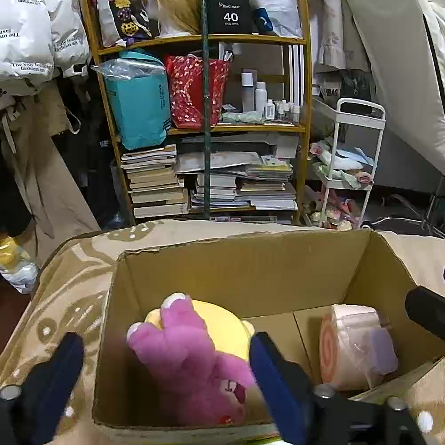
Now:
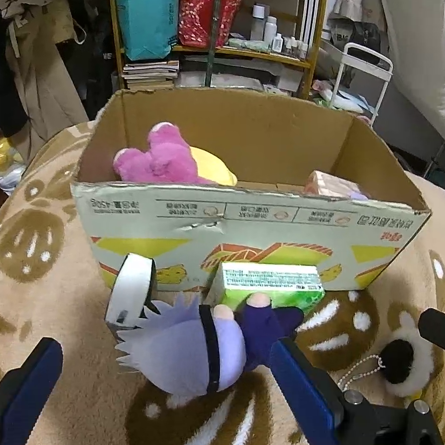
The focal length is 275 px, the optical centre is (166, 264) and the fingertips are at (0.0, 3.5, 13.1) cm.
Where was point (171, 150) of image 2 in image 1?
[187, 337]
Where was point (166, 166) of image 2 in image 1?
[184, 362]
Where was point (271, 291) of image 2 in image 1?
out of view
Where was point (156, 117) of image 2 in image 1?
[166, 275]
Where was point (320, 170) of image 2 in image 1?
[337, 302]
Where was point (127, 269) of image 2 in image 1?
out of view
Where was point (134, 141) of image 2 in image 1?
[146, 302]
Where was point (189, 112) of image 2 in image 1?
[199, 268]
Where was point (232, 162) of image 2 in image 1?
[247, 305]
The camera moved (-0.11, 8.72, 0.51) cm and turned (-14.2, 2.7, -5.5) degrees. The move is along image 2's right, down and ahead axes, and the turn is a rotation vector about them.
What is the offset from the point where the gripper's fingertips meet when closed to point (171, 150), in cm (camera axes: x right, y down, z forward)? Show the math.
Same point in image 1: (187, 337)
Lens distortion: too large to triangulate
Depth ≈ 18.6 cm
Right of the camera ≈ 0.3 cm
Down from the camera ≈ -8.2 cm
Offset = (right, down, depth) - fingertips = (0.3, -8.2, 18.6) - (0.0, 3.5, 13.1) = (0.3, -11.7, 5.5) cm
If I closed now, would that point be between the fingertips? no
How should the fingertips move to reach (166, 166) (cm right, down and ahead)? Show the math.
Same point in image 1: (184, 362)
Lens distortion: small
Corrected for the turn = (184, 362) rotated by (14.2, -2.7, 5.5) degrees = (165, 291)
Parallax in y = 291 - 166 = 125 px
Pixels from centre = 291 - 264 = 27 px
Depth = (focal length × move down - pixels from centre × move ahead) / parallax = (275 × 8.72 - 27 × 0.51) / 125 = (2398 - 13.77) / 125 = 2384.23 / 125 = 19.1 cm
Right of the camera ≈ 0.0 cm
Down from the camera ≈ -7.2 cm
Offset = (right, down, depth) - fingertips = (0.0, -7.2, 19.1) - (0.0, 3.5, 13.1) = (0.0, -10.7, 6.0) cm
If I closed now, would that point be between the fingertips? no
